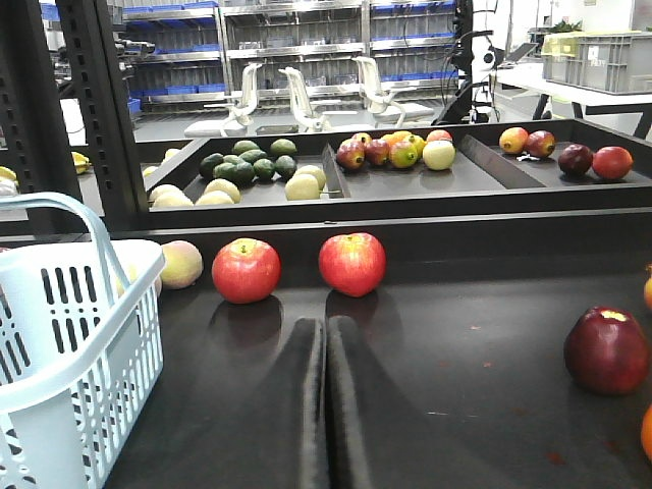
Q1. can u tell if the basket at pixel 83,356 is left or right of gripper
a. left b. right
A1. a.

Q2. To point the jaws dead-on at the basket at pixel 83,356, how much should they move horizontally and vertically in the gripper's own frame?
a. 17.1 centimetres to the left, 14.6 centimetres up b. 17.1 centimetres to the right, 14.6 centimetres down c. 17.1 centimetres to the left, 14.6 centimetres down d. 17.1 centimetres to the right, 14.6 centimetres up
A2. c.

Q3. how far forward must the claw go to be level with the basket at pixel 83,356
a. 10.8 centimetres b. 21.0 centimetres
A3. b.

